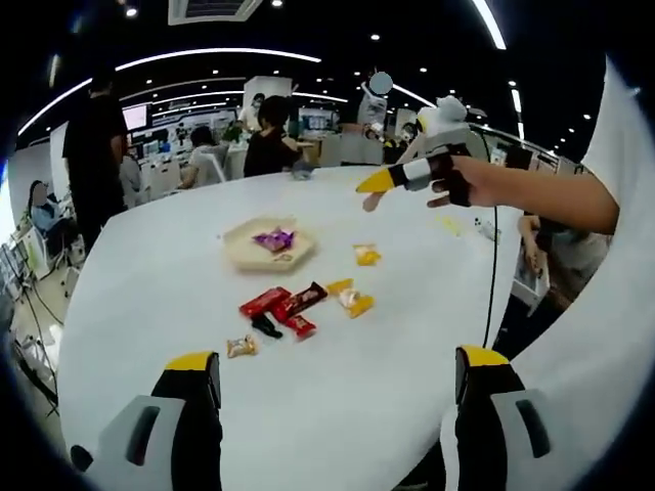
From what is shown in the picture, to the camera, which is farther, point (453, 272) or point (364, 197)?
point (364, 197)

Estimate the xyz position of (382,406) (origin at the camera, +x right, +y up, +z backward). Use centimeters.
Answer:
(5.8, -18.4, -20.4)

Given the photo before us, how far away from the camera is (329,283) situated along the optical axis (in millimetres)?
391

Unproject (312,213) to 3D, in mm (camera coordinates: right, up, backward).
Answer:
(-65, 117, -661)

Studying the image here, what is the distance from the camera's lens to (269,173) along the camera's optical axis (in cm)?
114.9

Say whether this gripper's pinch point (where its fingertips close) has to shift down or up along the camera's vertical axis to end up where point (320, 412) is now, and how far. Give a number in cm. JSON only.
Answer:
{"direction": "down", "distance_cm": 13.2}

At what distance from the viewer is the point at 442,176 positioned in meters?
0.246

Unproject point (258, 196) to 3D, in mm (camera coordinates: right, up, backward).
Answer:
(-285, 206, -770)

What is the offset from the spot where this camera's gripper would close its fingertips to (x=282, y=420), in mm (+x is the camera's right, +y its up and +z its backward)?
(-54, -138, -58)

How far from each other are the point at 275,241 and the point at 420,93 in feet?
20.227

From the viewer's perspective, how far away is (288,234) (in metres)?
0.482

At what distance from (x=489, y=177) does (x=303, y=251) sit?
35.6cm

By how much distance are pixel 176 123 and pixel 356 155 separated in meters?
5.874

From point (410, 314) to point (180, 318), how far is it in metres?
0.384

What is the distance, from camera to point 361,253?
462 mm

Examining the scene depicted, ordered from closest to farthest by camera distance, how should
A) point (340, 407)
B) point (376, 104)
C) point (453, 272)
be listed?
point (340, 407)
point (453, 272)
point (376, 104)

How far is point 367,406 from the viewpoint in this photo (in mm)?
205

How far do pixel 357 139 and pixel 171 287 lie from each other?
58.13 inches

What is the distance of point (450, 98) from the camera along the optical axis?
0.210 meters

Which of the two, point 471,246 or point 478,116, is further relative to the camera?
point 478,116

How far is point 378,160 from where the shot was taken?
150.8 centimetres

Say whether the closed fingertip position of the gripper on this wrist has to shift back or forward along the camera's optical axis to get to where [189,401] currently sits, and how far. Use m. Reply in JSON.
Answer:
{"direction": "back", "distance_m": 0.070}

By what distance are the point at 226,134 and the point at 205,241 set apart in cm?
292.2

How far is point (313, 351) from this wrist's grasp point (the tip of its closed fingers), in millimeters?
170

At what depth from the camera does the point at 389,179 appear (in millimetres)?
257

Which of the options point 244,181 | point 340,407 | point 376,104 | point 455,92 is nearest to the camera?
point 340,407

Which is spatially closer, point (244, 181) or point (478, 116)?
point (244, 181)
